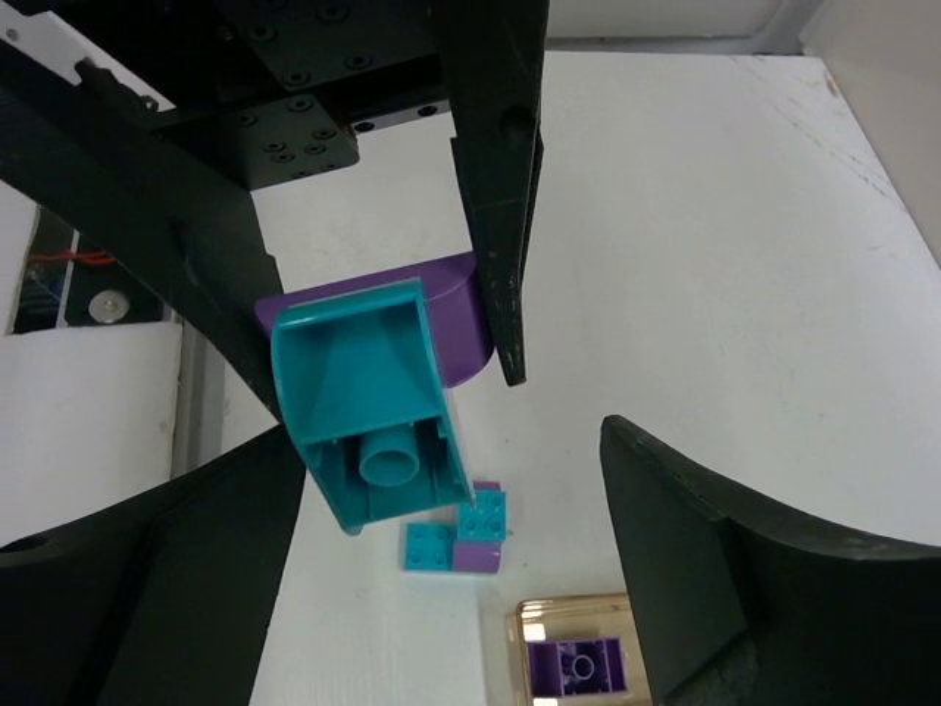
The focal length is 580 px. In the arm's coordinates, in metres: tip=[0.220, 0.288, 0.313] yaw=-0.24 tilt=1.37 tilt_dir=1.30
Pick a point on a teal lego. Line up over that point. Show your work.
Teal lego: at (358, 383)
Going straight down, the gripper lands at: (404, 583)
Error right in the image ≈ -0.023 m
Error up in the image ≈ 0.000 m
Image right, in the arm's axes = (cos(yaw), sin(yaw)) = (cos(-0.24), sin(-0.24)) = (0.971, -0.238)
Image up, in the arm's axes = (-sin(yaw), cos(yaw)) = (0.238, 0.971)
Move = error right × image right + error up × image up = -0.023 × (0.971, -0.238) + 0.000 × (0.238, 0.971) = (-0.022, 0.005) m
Target = tip + move = (0.220, 0.288) + (-0.022, 0.005) = (0.198, 0.293) m
Distance to move = √((-0.022)² + 0.005²) = 0.023 m
Lined up already (within 0.02 m)? 0.023 ≥ 0.02, so no
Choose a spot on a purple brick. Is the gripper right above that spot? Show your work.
Purple brick: at (475, 558)
Going straight down, the gripper lands at: (404, 583)
Error right in the image ≈ 0.045 m
Error up in the image ≈ 0.012 m
Image right, in the arm's axes = (cos(yaw), sin(yaw)) = (cos(-0.24), sin(-0.24)) = (0.971, -0.238)
Image up, in the arm's axes = (-sin(yaw), cos(yaw)) = (0.238, 0.971)
Move = error right × image right + error up × image up = 0.045 × (0.971, -0.238) + 0.012 × (0.238, 0.971) = (0.047, 0.001) m
Target = tip + move = (0.220, 0.288) + (0.047, 0.001) = (0.267, 0.289) m
Distance to move = √(0.047² + 0.001²) = 0.047 m
Lined up (within 0.02 m)? 0.047 ≥ 0.02, so no
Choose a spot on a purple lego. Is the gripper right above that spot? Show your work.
Purple lego: at (574, 668)
Going straight down, the gripper lands at: (404, 583)
Error right in the image ≈ 0.105 m
Error up in the image ≈ -0.054 m
Image right, in the arm's axes = (cos(yaw), sin(yaw)) = (cos(-0.24), sin(-0.24)) = (0.971, -0.238)
Image up, in the arm's axes = (-sin(yaw), cos(yaw)) = (0.238, 0.971)
Move = error right × image right + error up × image up = 0.105 × (0.971, -0.238) + (-0.054) × (0.238, 0.971) = (0.089, -0.077) m
Target = tip + move = (0.220, 0.288) + (0.089, -0.077) = (0.309, 0.211) m
Distance to move = √(0.089² + (-0.077)²) = 0.118 m
Lined up (within 0.02 m)? 0.118 ≥ 0.02, so no
